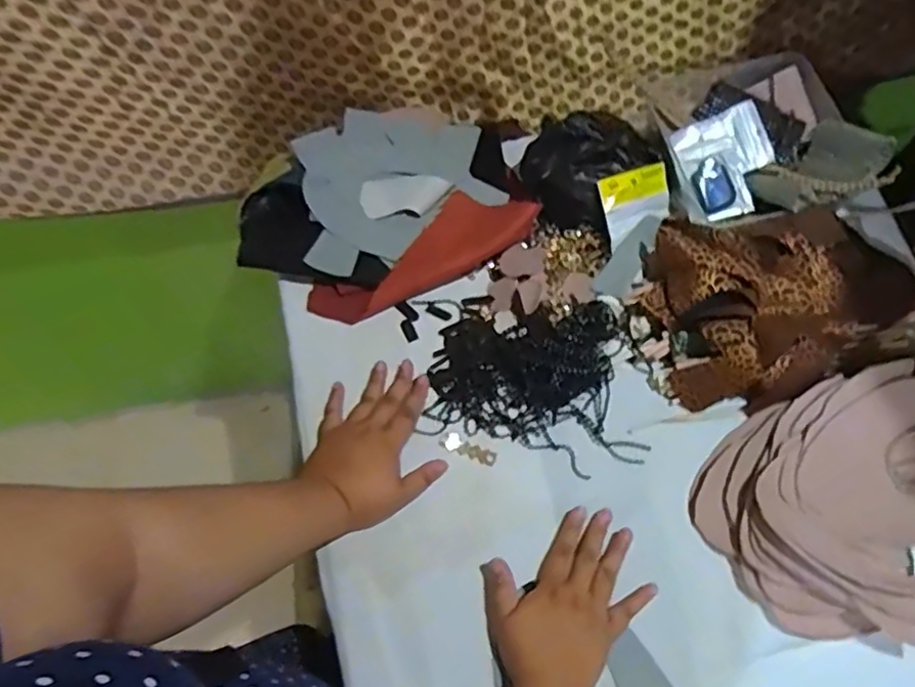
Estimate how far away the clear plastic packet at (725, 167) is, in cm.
68.6
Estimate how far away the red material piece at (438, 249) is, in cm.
68.2
